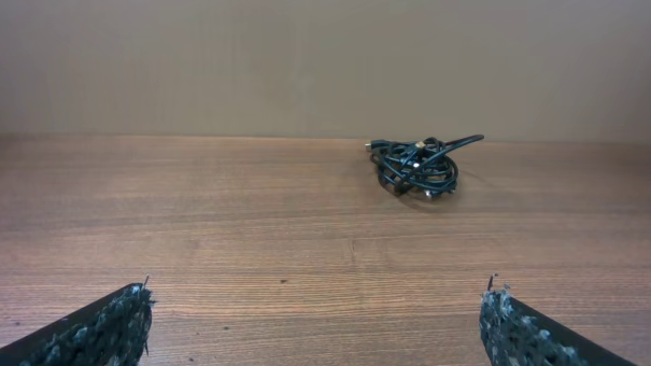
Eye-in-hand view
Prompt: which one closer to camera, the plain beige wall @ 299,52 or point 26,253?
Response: The nearer one is point 26,253.

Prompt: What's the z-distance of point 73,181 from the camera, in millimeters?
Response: Close to 451 millimeters.

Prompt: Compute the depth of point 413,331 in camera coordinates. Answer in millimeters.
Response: Close to 288 millimeters.

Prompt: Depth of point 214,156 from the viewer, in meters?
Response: Roughly 0.535 meters.

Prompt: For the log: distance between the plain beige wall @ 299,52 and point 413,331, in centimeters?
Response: It comes to 43.5 centimeters.

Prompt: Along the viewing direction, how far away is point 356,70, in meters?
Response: Looks like 0.573 meters.

